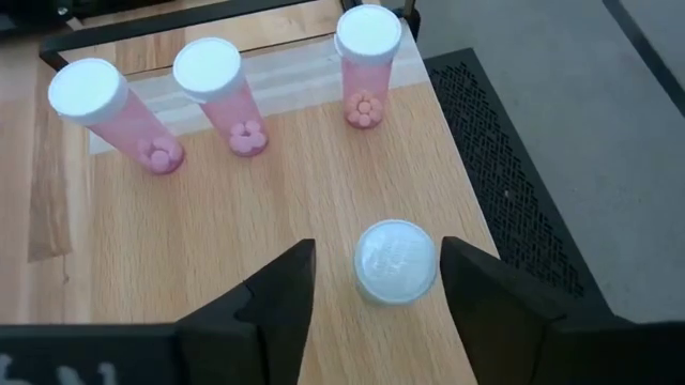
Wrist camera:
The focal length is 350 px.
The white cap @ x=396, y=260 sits 6mm from the gripper's fingertips.
